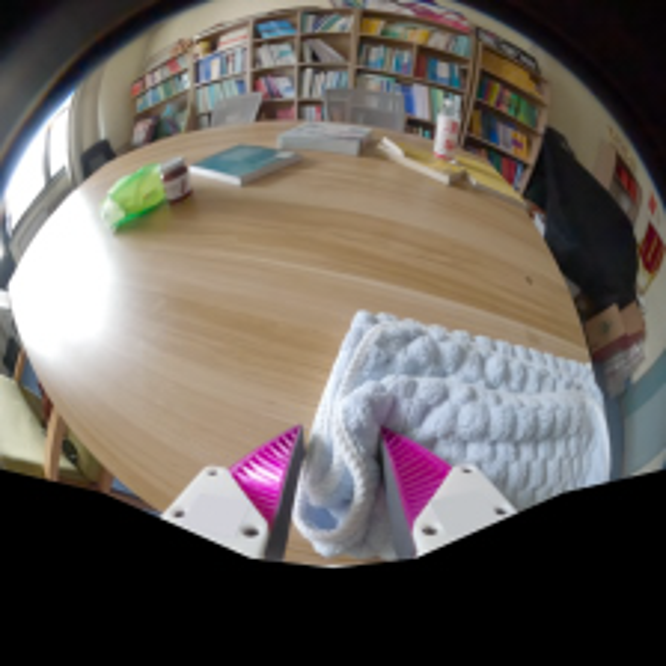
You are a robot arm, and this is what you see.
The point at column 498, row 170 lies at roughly 134.3 cm from the camera.
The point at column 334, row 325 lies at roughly 25.0 cm from the camera.
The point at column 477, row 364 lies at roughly 19.7 cm from the camera.
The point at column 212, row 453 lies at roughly 17.5 cm from the camera.
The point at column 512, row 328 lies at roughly 26.3 cm from the camera.
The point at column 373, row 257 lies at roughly 31.0 cm from the camera.
